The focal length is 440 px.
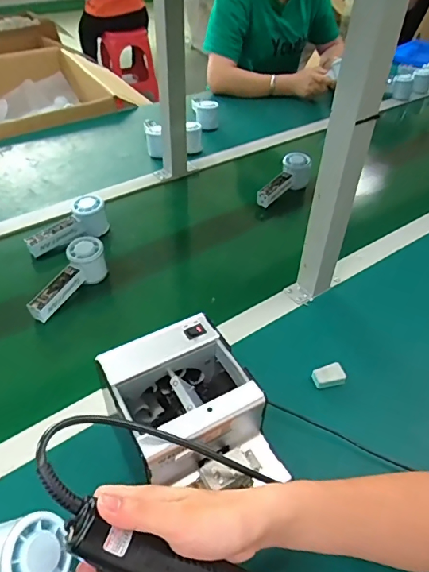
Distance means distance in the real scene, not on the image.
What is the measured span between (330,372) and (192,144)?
65.2cm

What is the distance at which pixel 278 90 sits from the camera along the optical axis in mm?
1302

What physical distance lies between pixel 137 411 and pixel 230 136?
2.854 ft

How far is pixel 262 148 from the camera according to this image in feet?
3.60

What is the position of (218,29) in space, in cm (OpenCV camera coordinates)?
(1.3, -74.1, 127.3)

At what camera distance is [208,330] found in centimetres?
46.9

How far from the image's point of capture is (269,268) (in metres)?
0.99

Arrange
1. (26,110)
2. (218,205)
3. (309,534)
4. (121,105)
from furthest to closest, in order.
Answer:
(26,110), (121,105), (218,205), (309,534)

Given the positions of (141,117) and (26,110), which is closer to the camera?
(141,117)

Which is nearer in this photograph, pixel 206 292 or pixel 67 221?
pixel 67 221

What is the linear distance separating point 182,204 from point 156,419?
0.60 meters

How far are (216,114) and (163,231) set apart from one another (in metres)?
0.42

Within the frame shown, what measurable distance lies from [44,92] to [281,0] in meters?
0.81

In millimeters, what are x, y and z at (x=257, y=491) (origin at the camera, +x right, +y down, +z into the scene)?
(34, 163, 356)

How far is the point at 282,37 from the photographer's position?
1.38 meters

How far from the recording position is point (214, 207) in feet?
3.51

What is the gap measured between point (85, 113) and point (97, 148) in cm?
23.1

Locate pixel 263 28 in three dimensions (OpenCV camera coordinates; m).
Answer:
(0.148, -0.780, 1.330)

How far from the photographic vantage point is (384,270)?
78.1cm

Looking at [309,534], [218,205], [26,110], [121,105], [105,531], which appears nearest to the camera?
[105,531]

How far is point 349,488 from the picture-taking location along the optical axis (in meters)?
0.39

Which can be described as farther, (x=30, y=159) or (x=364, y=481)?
(x=30, y=159)

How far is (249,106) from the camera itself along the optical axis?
1256mm
